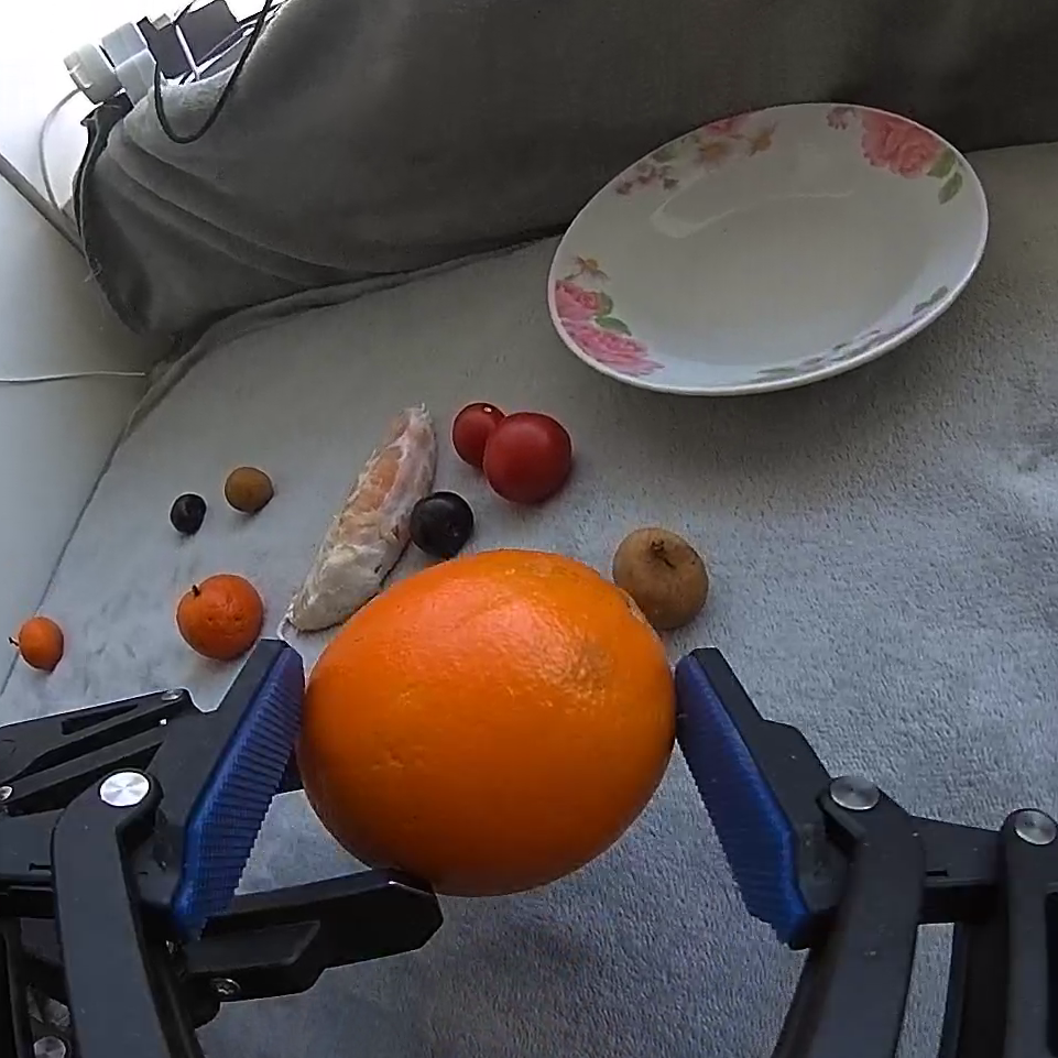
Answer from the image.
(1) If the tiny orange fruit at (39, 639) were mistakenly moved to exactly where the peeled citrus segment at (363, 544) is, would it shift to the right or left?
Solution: Right.
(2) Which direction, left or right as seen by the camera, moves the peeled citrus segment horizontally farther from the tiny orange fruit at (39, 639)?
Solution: Right.
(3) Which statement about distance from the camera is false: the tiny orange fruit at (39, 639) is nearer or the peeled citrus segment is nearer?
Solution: The tiny orange fruit is nearer.
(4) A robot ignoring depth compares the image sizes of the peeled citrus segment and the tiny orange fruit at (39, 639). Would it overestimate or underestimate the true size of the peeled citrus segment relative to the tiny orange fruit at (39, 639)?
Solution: Overestimate.
